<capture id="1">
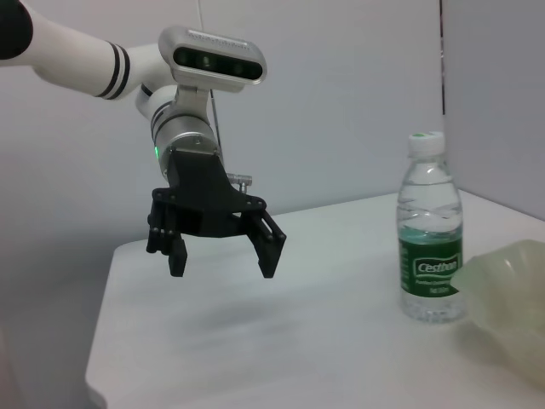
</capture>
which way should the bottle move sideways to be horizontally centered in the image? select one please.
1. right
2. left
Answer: 2
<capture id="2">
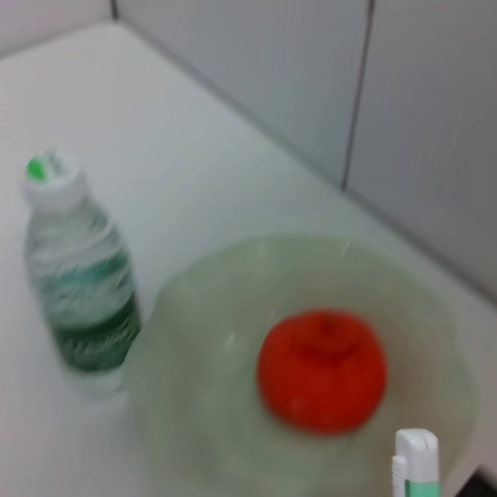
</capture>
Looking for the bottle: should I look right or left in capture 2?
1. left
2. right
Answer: 1
